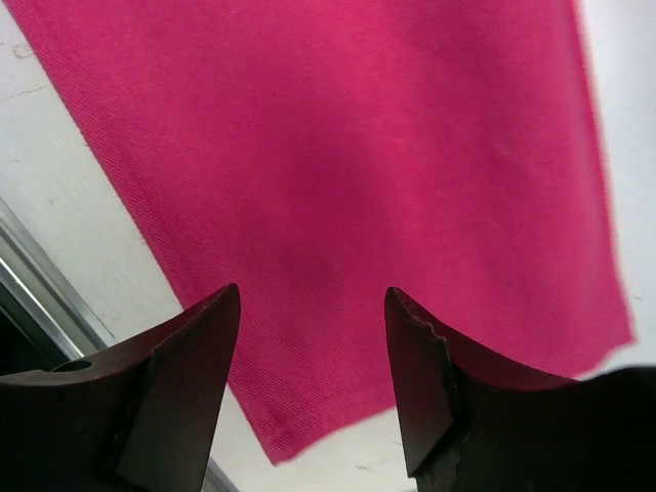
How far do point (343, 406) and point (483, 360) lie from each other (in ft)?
0.534

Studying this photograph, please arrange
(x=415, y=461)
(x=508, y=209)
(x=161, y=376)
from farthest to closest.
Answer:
(x=508, y=209)
(x=415, y=461)
(x=161, y=376)

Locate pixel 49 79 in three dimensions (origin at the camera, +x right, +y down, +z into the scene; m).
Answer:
(-0.120, -0.074, 0.170)

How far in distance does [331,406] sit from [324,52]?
18.2 cm

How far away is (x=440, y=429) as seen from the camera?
0.257 feet

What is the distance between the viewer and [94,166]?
185 millimetres

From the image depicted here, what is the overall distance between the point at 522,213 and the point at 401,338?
0.109 m

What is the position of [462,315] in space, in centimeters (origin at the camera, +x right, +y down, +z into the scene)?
(7.0, 3.3, 20.8)

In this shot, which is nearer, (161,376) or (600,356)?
(161,376)

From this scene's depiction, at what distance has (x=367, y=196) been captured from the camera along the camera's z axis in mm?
186

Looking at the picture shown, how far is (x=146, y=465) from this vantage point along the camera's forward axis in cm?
7.4

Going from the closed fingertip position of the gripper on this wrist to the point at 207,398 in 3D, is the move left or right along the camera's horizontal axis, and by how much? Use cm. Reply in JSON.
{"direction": "left", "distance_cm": 2.7}

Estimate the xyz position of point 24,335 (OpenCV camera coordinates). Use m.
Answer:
(-0.167, 0.046, 0.218)

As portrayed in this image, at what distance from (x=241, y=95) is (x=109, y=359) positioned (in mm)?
127

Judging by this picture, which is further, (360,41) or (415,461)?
(360,41)

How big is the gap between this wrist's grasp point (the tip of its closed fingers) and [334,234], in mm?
51

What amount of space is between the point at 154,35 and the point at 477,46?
13.2 centimetres

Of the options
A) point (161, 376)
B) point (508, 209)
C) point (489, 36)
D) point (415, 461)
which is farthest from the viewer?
point (508, 209)

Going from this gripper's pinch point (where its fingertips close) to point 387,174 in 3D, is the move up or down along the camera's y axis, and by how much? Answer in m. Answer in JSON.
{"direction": "up", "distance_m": 0.052}

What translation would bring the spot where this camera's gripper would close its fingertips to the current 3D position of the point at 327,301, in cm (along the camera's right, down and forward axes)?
(0.6, 0.9, 5.8)

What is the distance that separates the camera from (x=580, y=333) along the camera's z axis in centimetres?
21.1

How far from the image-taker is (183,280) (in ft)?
0.666

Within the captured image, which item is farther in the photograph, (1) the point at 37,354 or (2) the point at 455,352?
(1) the point at 37,354

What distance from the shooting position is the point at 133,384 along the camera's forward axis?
0.067 metres

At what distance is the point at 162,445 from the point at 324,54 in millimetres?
150

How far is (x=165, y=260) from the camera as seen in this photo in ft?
0.655

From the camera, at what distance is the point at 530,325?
8.25 inches
